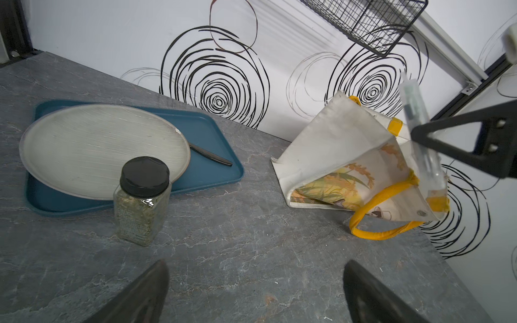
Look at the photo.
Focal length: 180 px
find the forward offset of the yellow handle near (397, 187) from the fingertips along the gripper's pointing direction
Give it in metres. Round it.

0.19 metres

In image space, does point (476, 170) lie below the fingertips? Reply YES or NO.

NO

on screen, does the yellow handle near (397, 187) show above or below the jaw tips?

Above

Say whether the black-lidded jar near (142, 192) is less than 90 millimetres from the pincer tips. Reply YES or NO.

NO

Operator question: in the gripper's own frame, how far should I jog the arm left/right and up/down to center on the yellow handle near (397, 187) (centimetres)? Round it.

Right: 24 centimetres, then down: 9 centimetres

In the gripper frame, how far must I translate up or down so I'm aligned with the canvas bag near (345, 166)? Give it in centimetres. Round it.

Down: 7 centimetres

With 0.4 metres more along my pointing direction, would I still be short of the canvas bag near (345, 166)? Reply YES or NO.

NO

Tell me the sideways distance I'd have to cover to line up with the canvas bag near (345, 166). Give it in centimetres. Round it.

Right: 16 centimetres

